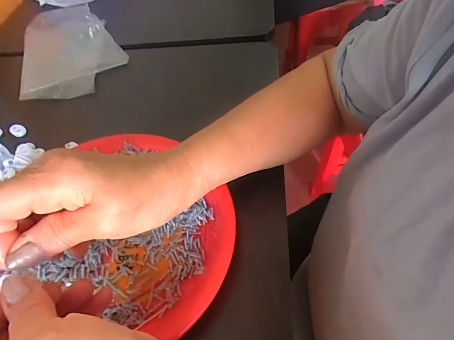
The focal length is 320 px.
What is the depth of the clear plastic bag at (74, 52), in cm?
50.5
